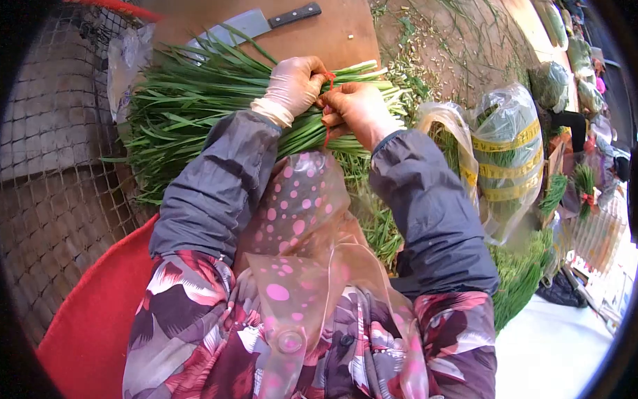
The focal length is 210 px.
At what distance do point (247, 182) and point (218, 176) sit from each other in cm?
3.5

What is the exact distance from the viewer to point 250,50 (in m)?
0.297

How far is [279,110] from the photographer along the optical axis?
0.753 feet

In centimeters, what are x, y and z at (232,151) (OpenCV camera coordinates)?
(-8.8, -4.8, 20.0)

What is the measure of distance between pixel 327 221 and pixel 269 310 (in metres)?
0.191

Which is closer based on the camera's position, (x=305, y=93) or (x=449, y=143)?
(x=305, y=93)

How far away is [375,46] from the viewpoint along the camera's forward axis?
331mm

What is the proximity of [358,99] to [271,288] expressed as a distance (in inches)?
8.97

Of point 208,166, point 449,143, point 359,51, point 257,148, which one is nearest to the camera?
point 208,166

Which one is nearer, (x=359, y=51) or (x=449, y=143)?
(x=359, y=51)

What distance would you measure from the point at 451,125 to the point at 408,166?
21.32 inches

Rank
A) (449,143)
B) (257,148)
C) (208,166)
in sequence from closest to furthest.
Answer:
(208,166)
(257,148)
(449,143)

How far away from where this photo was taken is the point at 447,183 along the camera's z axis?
0.197 m

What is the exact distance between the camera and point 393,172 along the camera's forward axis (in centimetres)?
20.0

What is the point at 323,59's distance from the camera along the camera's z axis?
32.8cm

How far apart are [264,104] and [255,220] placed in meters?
0.172

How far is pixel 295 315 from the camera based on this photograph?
167 mm

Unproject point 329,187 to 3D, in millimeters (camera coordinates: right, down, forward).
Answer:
(15, -18, 309)

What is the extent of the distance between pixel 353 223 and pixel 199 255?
1.391ft

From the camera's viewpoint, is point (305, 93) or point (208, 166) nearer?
point (208, 166)

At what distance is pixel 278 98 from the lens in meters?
0.229

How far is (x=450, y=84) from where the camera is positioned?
0.649 m

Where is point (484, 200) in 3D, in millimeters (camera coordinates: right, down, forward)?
(783, 8, 786)
